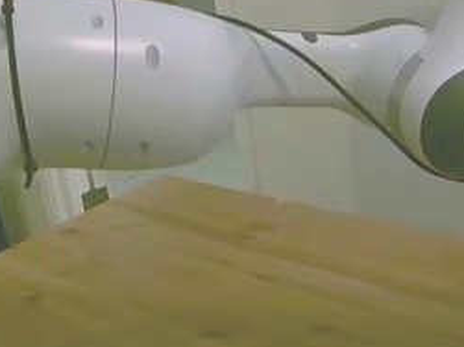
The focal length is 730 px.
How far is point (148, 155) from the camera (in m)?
0.425
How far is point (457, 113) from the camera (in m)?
0.488
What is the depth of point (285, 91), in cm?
56.9
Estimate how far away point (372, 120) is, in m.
0.578
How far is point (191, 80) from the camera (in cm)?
41.6
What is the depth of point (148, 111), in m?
0.407
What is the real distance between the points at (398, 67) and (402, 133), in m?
0.051
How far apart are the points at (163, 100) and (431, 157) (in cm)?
20.3
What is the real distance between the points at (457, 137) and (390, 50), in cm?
10.2
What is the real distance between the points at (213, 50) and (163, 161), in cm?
7.3
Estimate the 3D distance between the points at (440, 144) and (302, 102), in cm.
12.7
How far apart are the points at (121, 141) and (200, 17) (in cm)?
9.2
